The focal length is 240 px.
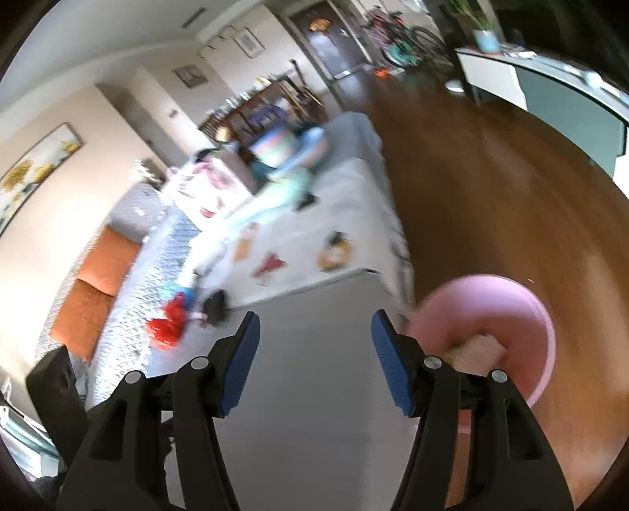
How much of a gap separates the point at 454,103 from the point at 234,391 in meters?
1.919

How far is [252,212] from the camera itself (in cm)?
57.4

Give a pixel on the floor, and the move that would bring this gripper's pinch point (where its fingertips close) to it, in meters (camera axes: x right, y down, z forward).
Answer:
[491, 189], offset (0.678, -0.301, 0.584)

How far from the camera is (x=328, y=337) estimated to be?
265 millimetres

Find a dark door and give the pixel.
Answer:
(330, 43)

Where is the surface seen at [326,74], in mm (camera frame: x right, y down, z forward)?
(263, -4016, 4159)

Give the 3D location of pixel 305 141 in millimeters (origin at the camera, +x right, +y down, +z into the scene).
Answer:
(-25, -316, 599)

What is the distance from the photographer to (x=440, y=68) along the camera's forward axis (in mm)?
1686

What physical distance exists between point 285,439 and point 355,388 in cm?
9.8

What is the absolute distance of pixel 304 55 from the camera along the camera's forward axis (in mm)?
3234

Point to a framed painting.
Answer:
(32, 173)

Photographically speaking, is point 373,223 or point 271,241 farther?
point 271,241

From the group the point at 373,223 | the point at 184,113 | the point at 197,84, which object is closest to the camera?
the point at 373,223

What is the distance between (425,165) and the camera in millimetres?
1008

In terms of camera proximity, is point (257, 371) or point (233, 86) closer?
point (257, 371)

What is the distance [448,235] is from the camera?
2.384 feet

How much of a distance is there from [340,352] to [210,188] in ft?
1.664

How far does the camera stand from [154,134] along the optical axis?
8.491 feet

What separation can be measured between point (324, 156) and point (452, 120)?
1.140 m

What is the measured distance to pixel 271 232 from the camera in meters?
0.482
